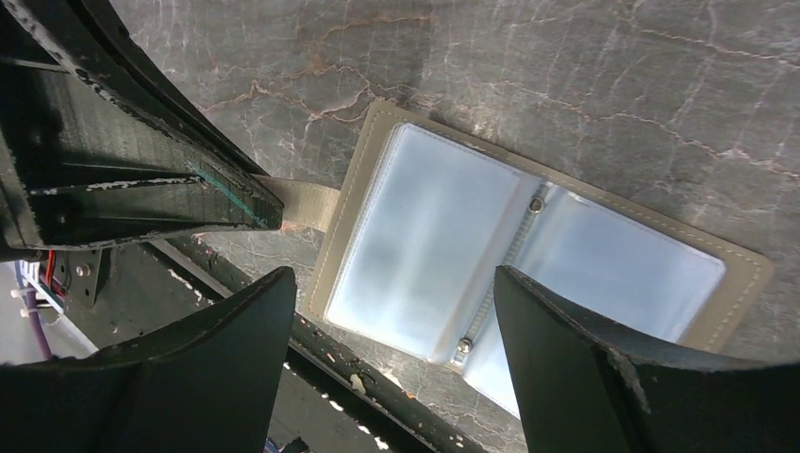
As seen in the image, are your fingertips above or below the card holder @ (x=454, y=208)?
below
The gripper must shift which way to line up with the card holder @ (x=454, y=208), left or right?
right
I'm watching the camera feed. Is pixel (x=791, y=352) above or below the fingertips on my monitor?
below
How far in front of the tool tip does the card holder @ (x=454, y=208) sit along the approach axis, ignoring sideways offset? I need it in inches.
1.4 in
